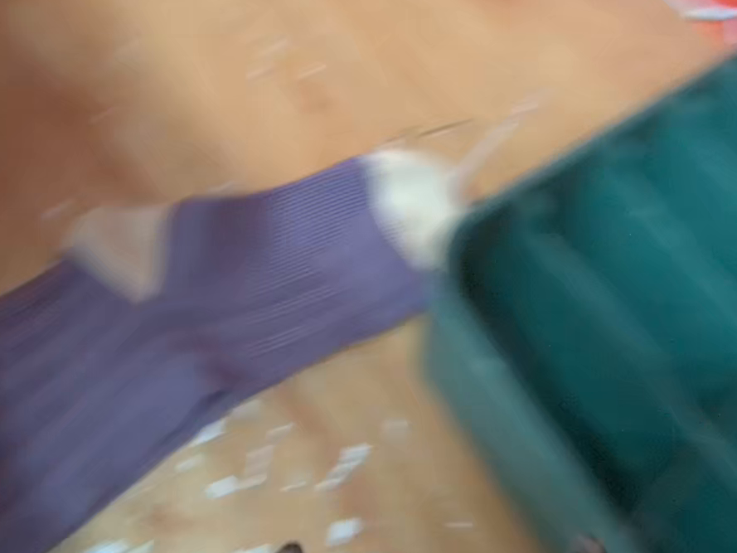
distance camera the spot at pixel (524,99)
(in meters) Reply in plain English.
Along the camera's viewing axis, the spot at pixel (524,99) is 0.362 m out.
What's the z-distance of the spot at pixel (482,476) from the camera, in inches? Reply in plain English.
Looking through the camera, the spot at pixel (482,476) is about 10.0 in away.
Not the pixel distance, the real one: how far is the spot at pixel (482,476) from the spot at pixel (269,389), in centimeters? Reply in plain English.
The Euclidean distance from the spot at pixel (482,476) to the spot at pixel (269,389) measures 10.2 cm.
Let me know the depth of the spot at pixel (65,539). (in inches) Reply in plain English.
The spot at pixel (65,539) has a depth from the camera of 8.8 in.
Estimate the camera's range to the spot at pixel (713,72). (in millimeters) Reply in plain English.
The spot at pixel (713,72) sits 278 mm from the camera.
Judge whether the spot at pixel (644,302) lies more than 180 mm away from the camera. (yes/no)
Yes.
